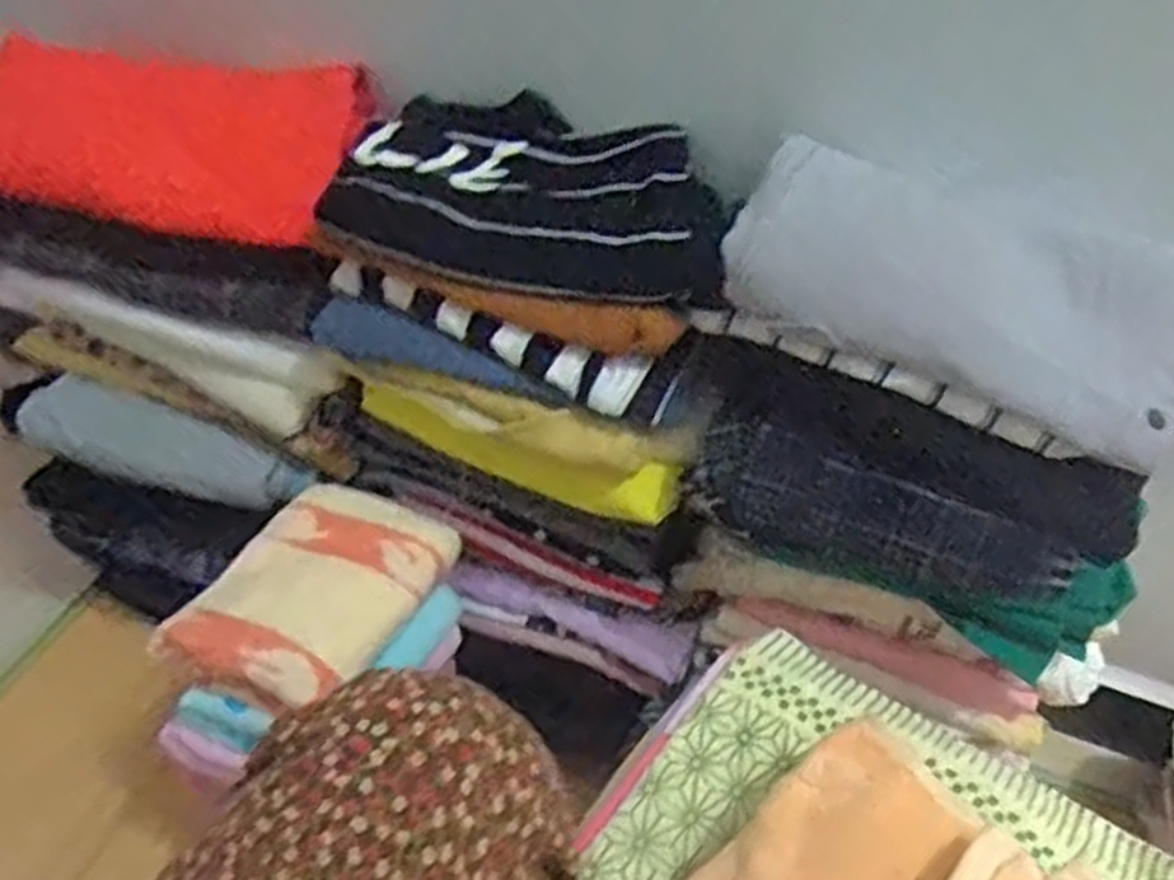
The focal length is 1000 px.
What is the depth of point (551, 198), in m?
0.589
